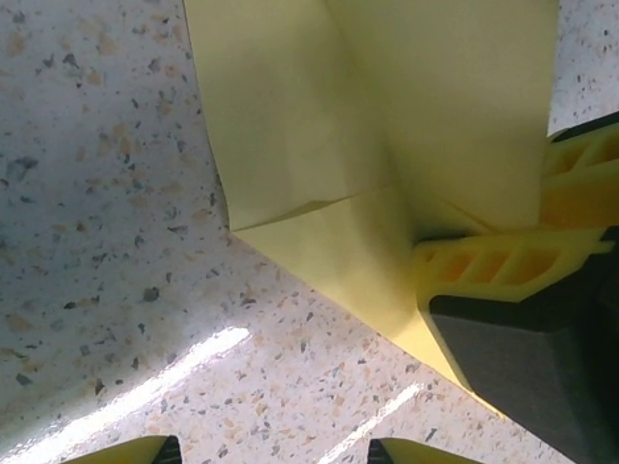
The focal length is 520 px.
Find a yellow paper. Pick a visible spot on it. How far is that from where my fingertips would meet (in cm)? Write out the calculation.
Where the fingertips would meet: at (273, 462), depth: about 9.3 cm
Yellow paper: at (376, 88), depth: about 12.7 cm
Forward = object depth - fingertip depth = 12.7 - 9.3 = 3.4 cm
Right of the fingertips: about 2.6 cm
Down from the fingertips: about -8.0 cm
Distance = sqrt(forward^2 + right^2 + down^2) = sqrt(3.4^2 + 2.6^2 + (-8.0)^2) = 9.1 cm
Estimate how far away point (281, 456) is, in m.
0.14
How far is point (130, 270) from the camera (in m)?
0.11
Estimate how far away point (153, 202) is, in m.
0.11
